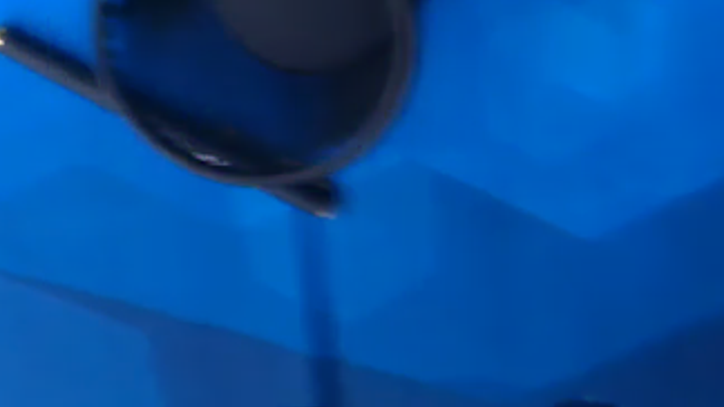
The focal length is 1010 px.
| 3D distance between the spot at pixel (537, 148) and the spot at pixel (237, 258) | 130 mm |
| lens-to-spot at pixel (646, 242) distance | 395 mm |
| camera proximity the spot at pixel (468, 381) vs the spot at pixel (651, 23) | The spot at pixel (651, 23) |
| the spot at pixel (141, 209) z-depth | 414 mm |
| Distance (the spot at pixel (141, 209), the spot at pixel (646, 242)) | 202 mm |
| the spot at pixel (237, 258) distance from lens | 419 mm |
